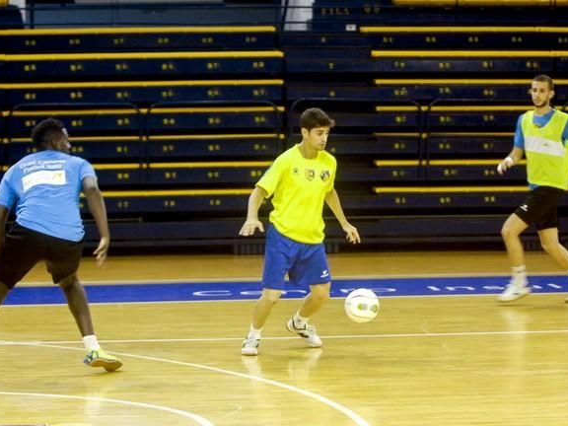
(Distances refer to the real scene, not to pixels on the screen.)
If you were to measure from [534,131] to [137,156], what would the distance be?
10.3 meters

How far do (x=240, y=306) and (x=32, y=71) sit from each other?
1120 centimetres

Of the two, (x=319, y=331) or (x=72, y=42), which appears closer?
(x=319, y=331)

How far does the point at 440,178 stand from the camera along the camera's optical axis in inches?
1099

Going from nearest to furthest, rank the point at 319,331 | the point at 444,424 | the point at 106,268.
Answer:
the point at 444,424 < the point at 319,331 < the point at 106,268

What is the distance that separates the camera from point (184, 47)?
29612 millimetres

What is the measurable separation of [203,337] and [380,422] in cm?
530

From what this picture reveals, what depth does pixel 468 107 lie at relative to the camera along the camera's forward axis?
29.1 m

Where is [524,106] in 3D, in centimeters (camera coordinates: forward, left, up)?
(2950, -337, 150)

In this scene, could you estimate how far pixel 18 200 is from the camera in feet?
43.0

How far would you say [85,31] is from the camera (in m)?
29.8

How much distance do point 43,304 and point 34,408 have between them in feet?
26.6

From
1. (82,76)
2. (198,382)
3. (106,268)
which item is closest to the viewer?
(198,382)

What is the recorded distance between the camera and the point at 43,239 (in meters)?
12.3

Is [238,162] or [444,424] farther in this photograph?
[238,162]

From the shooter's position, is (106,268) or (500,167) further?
(106,268)

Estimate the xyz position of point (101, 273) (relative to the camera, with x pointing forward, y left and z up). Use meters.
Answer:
(23.38, 2.03, -0.67)

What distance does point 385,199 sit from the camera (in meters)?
27.7

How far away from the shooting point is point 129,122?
2809 centimetres

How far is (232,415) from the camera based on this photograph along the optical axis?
1045 centimetres

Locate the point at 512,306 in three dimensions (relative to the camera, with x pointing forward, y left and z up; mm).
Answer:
(18189, -1974, -806)

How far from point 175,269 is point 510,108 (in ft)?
23.2

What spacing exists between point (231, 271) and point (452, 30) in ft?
25.8
